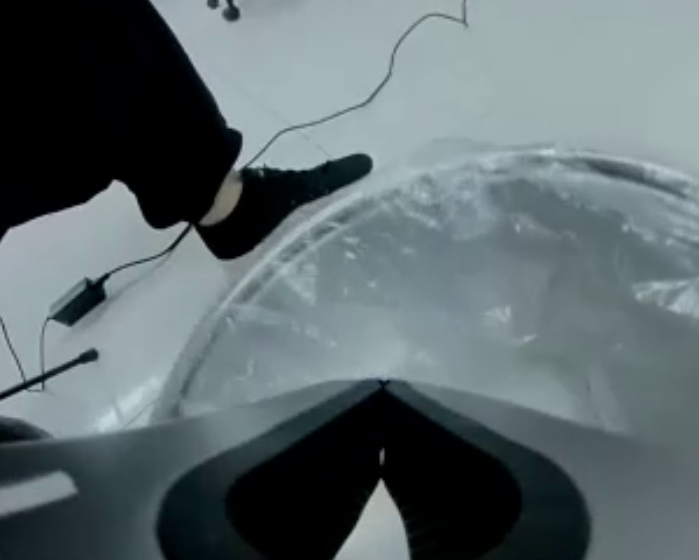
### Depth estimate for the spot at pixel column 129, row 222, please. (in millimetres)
709 mm or so.

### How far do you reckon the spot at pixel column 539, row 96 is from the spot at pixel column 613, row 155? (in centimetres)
It comes to 17 cm.

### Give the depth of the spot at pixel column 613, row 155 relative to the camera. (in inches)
Roughly 16 in.

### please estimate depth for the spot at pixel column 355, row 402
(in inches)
4 in from the camera.

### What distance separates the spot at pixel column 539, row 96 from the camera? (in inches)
I'd estimate 19 in.

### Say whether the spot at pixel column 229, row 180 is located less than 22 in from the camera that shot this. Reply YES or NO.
YES.

